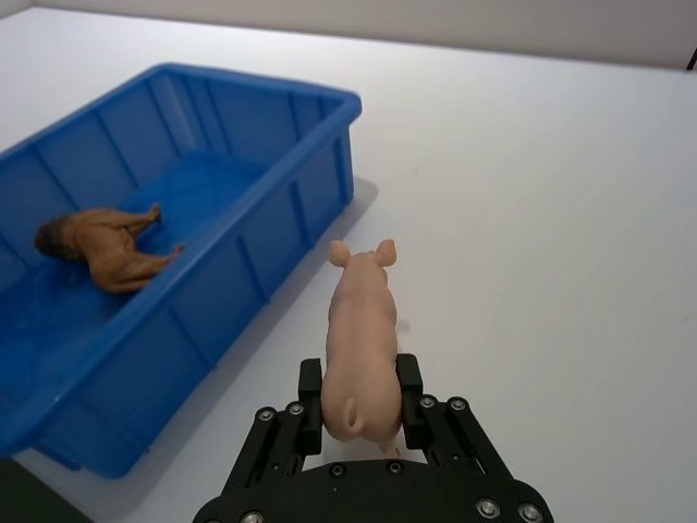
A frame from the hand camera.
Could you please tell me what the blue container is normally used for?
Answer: It is normally used for storing or carrying things.
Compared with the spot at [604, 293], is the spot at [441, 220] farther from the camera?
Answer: yes
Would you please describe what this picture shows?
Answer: A black gripper holds a pink toy pig above a white surface, beside a blue plastic bin with a brown toy animal lying inside.
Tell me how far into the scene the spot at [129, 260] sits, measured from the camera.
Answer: 24.5cm
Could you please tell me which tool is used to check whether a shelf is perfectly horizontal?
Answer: A spirit level
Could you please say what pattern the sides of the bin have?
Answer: Raised vertical ribs
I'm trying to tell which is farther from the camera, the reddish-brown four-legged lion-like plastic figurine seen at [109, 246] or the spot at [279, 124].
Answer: the spot at [279, 124]
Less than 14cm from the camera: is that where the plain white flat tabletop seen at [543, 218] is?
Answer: no
